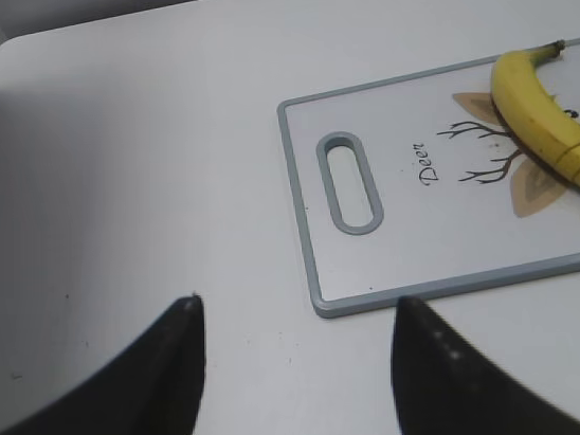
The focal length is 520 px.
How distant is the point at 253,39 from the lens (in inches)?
21.56

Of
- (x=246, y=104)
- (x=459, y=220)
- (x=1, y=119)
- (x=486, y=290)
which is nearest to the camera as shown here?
(x=486, y=290)

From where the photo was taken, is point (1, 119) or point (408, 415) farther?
point (1, 119)

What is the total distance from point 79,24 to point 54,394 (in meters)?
0.445

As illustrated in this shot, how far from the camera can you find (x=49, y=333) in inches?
14.93

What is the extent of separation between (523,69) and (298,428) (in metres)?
0.320

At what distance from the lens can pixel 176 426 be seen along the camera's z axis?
9.9 cm

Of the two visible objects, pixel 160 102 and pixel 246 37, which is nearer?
pixel 160 102

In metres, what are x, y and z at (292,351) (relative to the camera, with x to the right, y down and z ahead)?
(0.002, 0.088, 0.346)

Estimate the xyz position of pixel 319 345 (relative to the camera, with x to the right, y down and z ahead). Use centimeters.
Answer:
(1.9, 8.4, 34.6)

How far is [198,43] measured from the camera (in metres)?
0.557

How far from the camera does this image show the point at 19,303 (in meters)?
0.398

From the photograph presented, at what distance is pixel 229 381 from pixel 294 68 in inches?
12.13

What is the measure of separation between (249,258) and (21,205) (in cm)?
21.8

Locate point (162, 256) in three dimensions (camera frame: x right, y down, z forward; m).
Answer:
(-0.099, 0.030, 0.404)

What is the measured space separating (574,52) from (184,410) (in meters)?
0.490

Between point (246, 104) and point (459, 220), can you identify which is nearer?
point (459, 220)

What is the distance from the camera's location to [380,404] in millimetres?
319

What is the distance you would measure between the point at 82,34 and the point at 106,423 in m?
0.621

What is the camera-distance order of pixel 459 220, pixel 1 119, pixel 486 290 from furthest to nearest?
pixel 1 119 → pixel 459 220 → pixel 486 290

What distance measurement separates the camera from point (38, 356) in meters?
0.370

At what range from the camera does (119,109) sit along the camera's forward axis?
51.3 centimetres

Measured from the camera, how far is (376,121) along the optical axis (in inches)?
17.71
